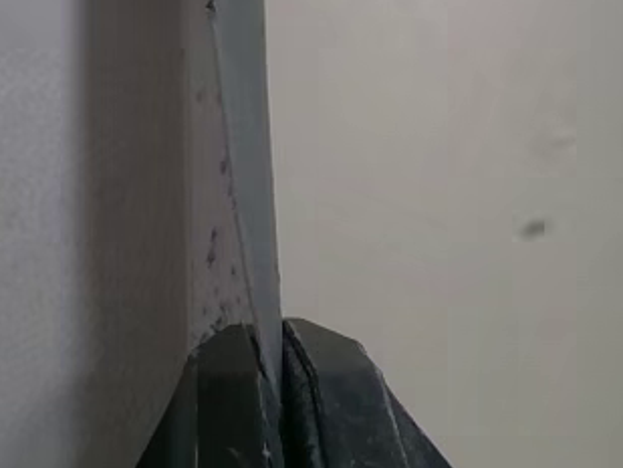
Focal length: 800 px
the point at (11, 321) / the point at (144, 464) distance (centimetres) = 4.1
the point at (311, 398) depth (centimetres) = 7.3
true distance the point at (9, 67) to the point at (547, 148) (centimetres) = 8.7
the point at (9, 67) observed depth (centimetres) = 11.2
the point at (115, 414) depth (from camera) (centimetres) = 9.8
distance from camera to the point at (11, 321) (centimetres) = 9.9
the point at (144, 464) depth estimate (centimetres) = 6.7
